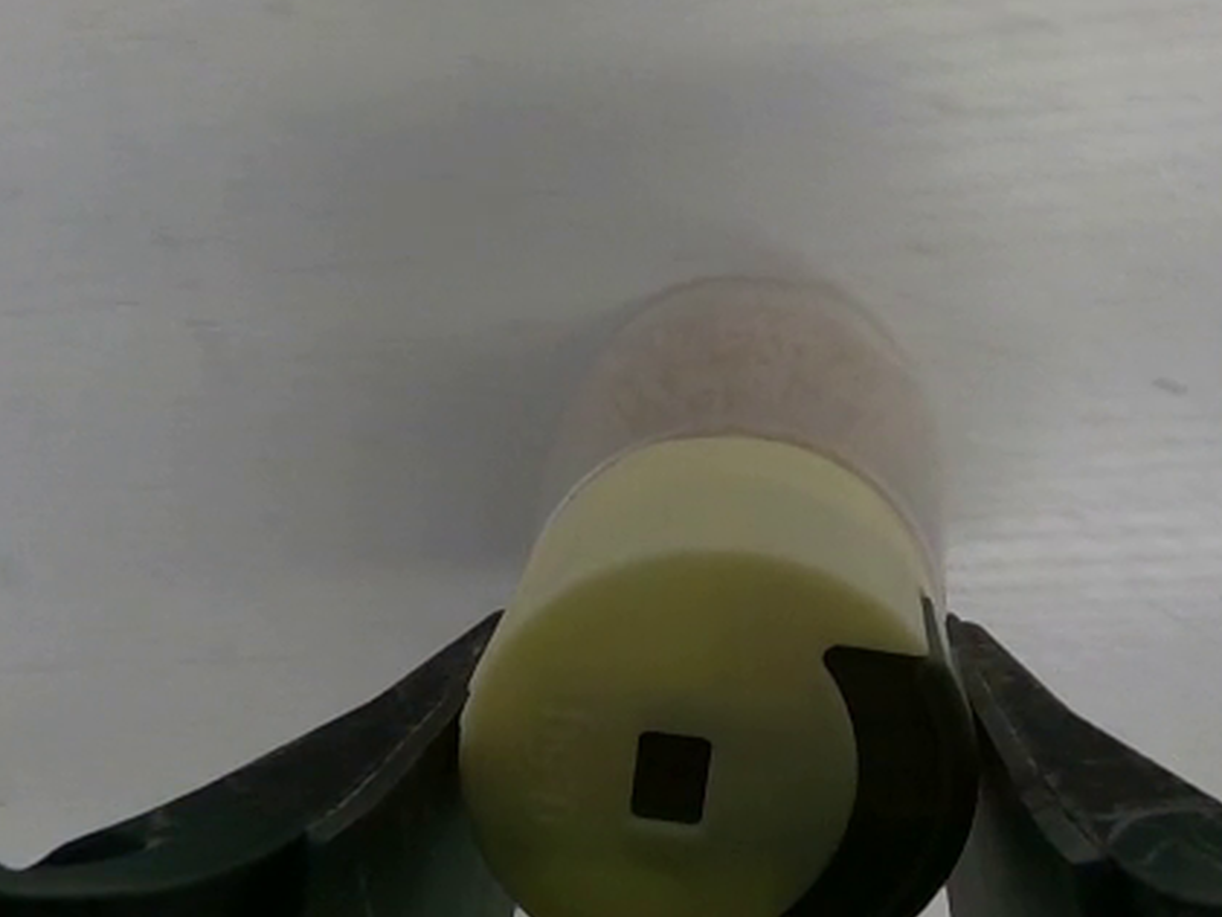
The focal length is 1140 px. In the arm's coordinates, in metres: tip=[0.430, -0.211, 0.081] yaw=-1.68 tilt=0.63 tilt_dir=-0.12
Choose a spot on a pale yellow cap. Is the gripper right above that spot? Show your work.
Pale yellow cap: at (663, 750)
Spot straight below the gripper: (738, 643)
Offset right in the image ≈ -0.005 m
Offset up in the image ≈ 0.008 m, after correcting for the viewing angle (in raw pixels, the point is below the landing spot)
Image right, in the arm's axes = (cos(yaw), sin(yaw)) = (cos(-1.68), sin(-1.68)) = (-0.109, -0.994)
Image up, in the arm's axes = (-sin(yaw), cos(yaw)) = (0.994, -0.109)
Move = offset right × image right + offset up × image up = -0.005 × (-0.109, -0.994) + 0.008 × (0.994, -0.109) = (0.008, 0.004) m
New position = tip + move = (0.430, -0.211) + (0.008, 0.004) = (0.438, -0.207) m
Length of the move = √(0.008² + 0.004²) = 0.009 m
Lined up (within 0.02 m)? 0.009 < 0.02, so yes
